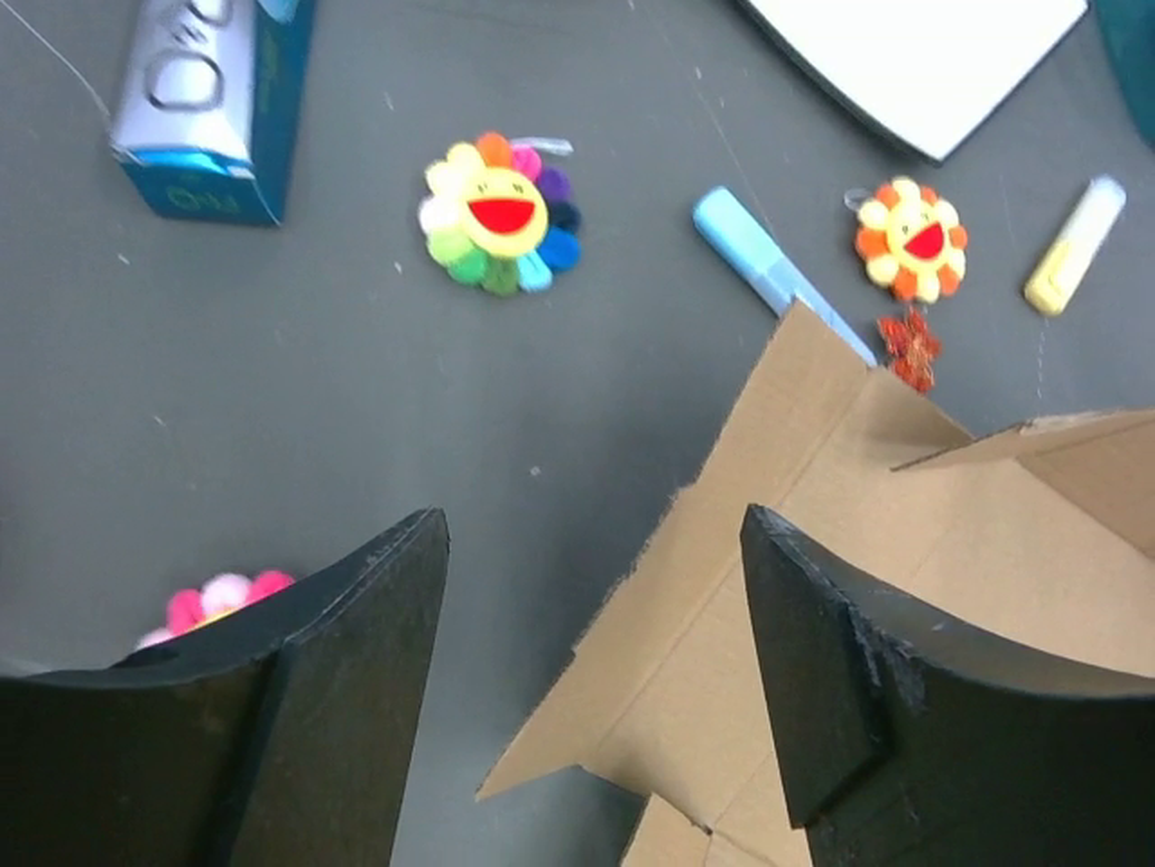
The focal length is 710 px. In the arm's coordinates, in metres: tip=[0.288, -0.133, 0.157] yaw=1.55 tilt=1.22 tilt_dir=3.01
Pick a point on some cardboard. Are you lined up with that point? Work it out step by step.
Cardboard: at (1013, 528)
Where the gripper would land if lowered straight down: (488, 597)
Gap right in the image ≈ 0.170 m
Gap up in the image ≈ 0.020 m
Image right, in the arm's axes = (cos(yaw), sin(yaw)) = (cos(1.55), sin(1.55)) = (0.021, 1.000)
Image up, in the arm's axes = (-sin(yaw), cos(yaw)) = (-1.000, 0.021)
Move = gap right × image right + gap up × image up = 0.170 × (0.021, 1.000) + 0.020 × (-1.000, 0.021) = (-0.016, 0.170) m
Target = tip + move = (0.288, -0.133) + (-0.016, 0.170) = (0.272, 0.037) m
Length of the move = √((-0.016)² + 0.170²) = 0.171 m
Lined up (within 0.02 m)? 0.171 ≥ 0.02, so no
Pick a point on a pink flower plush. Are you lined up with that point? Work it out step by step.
Pink flower plush: at (194, 609)
Where the gripper would land if lowered straight down: (488, 597)
Gap right in the image ≈ -0.102 m
Gap up in the image ≈ -0.009 m
Image right, in the arm's axes = (cos(yaw), sin(yaw)) = (cos(1.55), sin(1.55)) = (0.021, 1.000)
Image up, in the arm's axes = (-sin(yaw), cos(yaw)) = (-1.000, 0.021)
Move = gap right × image right + gap up × image up = -0.102 × (0.021, 1.000) + (-0.009) × (-1.000, 0.021) = (0.007, -0.102) m
Target = tip + move = (0.288, -0.133) + (0.007, -0.102) = (0.295, -0.235) m
Length of the move = √(0.007² + (-0.102)²) = 0.102 m
Lined up (within 0.02 m)? 0.102 ≥ 0.02, so no
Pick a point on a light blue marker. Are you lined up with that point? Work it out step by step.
Light blue marker: at (731, 230)
Where the gripper would land if lowered straight down: (488, 597)
Gap right in the image ≈ 0.104 m
Gap up in the image ≈ 0.174 m
Image right, in the arm's axes = (cos(yaw), sin(yaw)) = (cos(1.55), sin(1.55)) = (0.021, 1.000)
Image up, in the arm's axes = (-sin(yaw), cos(yaw)) = (-1.000, 0.021)
Move = gap right × image right + gap up × image up = 0.104 × (0.021, 1.000) + 0.174 × (-1.000, 0.021) = (-0.172, 0.108) m
Target = tip + move = (0.288, -0.133) + (-0.172, 0.108) = (0.116, -0.025) m
Length of the move = √((-0.172)² + 0.108²) = 0.203 m
Lined up (within 0.02 m)? 0.203 ≥ 0.02, so no
